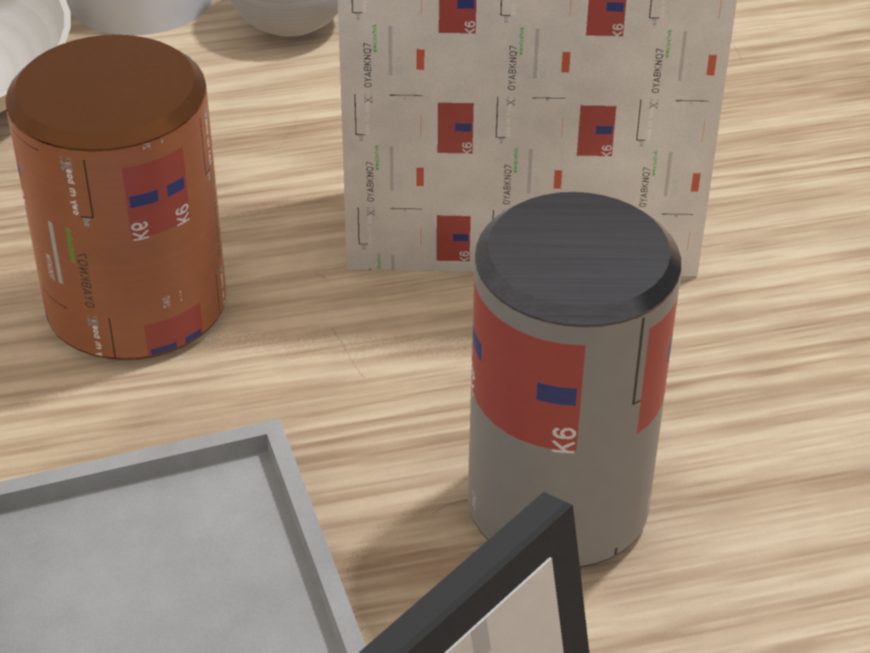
What distance is point 380,151 from the camera at?
a. 125.8 centimeters
b. 68.0 centimeters

b. 68.0 centimeters

Compute the norm of the vector from the can @ 570,364 to point 829,333.
a. 29.5 centimeters
b. 9.6 centimeters
c. 20.3 centimeters
d. 14.0 centimeters

c. 20.3 centimeters

Point 380,151 from point 539,402, distance?
a. 10.2 centimeters
b. 6.0 centimeters
c. 17.5 centimeters

c. 17.5 centimeters

how far away is the can @ 570,364 from the camera in this shot
a. 53.0 centimeters
b. 89.9 centimeters

a. 53.0 centimeters

